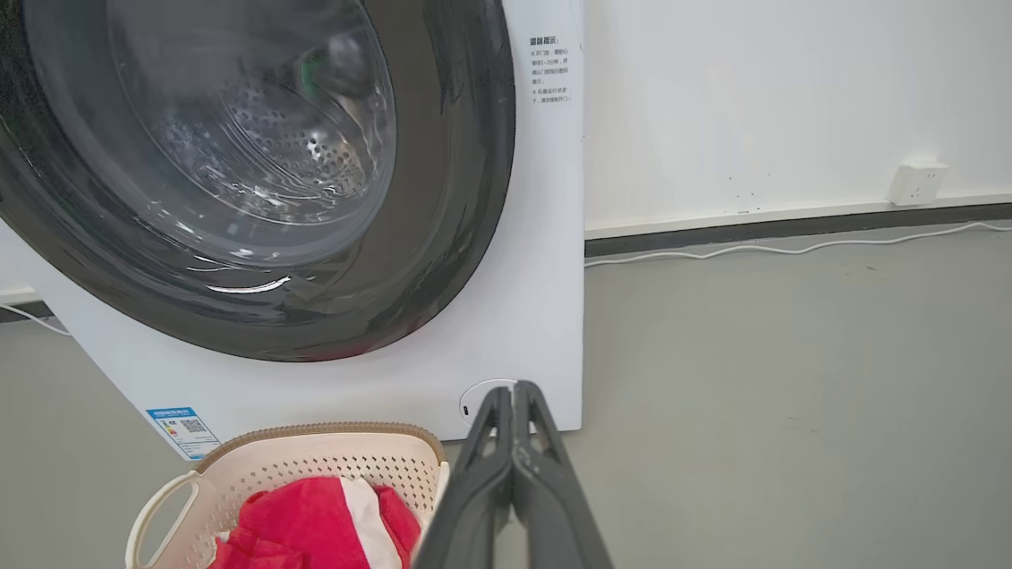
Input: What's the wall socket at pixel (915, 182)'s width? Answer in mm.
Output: It's about 88 mm across.
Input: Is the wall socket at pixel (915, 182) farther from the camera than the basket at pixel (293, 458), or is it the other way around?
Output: Looks like the wall socket.
